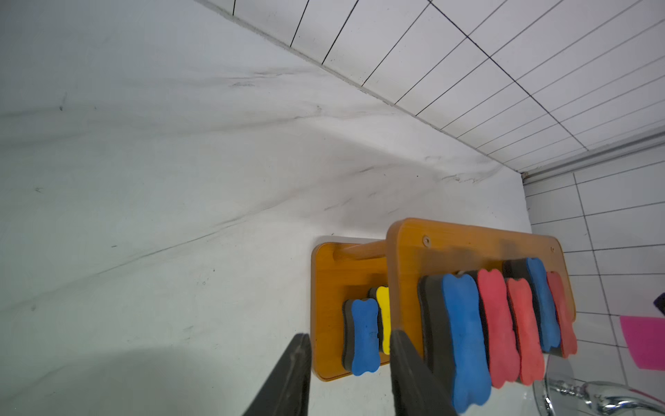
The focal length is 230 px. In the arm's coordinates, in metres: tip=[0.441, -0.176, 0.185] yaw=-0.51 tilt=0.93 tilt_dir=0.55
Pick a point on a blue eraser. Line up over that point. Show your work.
Blue eraser: pixel (361, 360)
Spot straight below the gripper: (250, 310)
Offset right in the picture ≈ 0.110 m
Offset up in the picture ≈ -0.049 m
Picture right, in the arm's axes = (cos(yaw), sin(yaw)) = (cos(-0.51), sin(-0.51)) = (0.873, -0.488)
Picture up, in the arm's axes = (-sin(yaw), cos(yaw)) = (0.488, 0.873)
Move = offset right × picture right + offset up × picture up = 0.110 × (0.873, -0.488) + (-0.049) × (0.488, 0.873) = (0.072, -0.096) m
New position = tip + move = (0.441, -0.176) + (0.072, -0.096) = (0.513, -0.272) m
Distance to move = √(0.072² + (-0.096)²) = 0.120 m
Lined up already (within 0.02 m)? 0.120 ≥ 0.02, so no
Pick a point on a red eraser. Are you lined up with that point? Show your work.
Red eraser: pixel (520, 298)
Spot straight below the gripper: (250, 310)
Offset right in the picture ≈ 0.167 m
Offset up in the picture ≈ 0.011 m
Picture right, in the arm's axes = (cos(yaw), sin(yaw)) = (cos(-0.51), sin(-0.51)) = (0.873, -0.488)
Picture up, in the arm's axes = (-sin(yaw), cos(yaw)) = (0.488, 0.873)
Move = offset right × picture right + offset up × picture up = 0.167 × (0.873, -0.488) + 0.011 × (0.488, 0.873) = (0.151, -0.072) m
New position = tip + move = (0.441, -0.176) + (0.151, -0.072) = (0.592, -0.248) m
Distance to move = √(0.151² + (-0.072)²) = 0.167 m
Lined up (within 0.02 m)? 0.167 ≥ 0.02, so no
